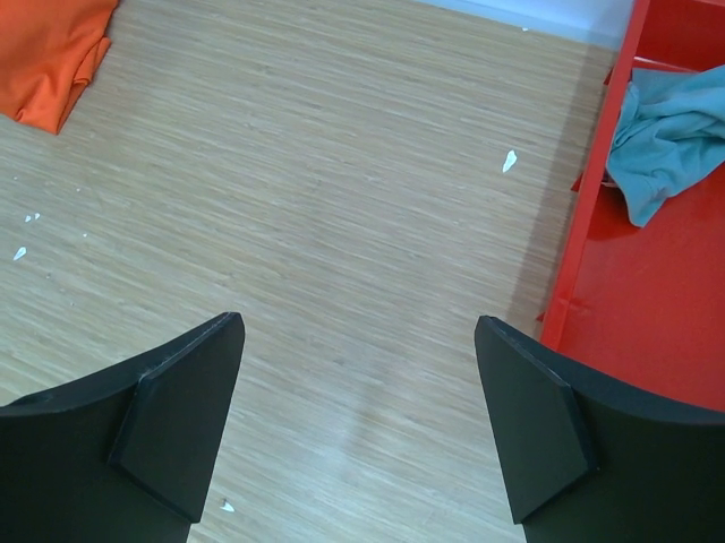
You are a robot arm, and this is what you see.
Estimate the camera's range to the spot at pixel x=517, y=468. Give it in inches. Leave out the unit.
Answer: 4.3
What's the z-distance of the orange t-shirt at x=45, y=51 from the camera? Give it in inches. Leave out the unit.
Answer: 20.5
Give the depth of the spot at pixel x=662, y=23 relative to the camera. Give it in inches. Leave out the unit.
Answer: 18.2
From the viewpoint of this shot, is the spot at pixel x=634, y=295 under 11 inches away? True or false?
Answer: false
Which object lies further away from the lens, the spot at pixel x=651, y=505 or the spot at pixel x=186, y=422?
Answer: spot at pixel x=186, y=422
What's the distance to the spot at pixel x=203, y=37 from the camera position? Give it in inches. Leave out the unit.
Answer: 22.0
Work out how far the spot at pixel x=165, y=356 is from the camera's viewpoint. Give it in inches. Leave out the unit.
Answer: 4.0
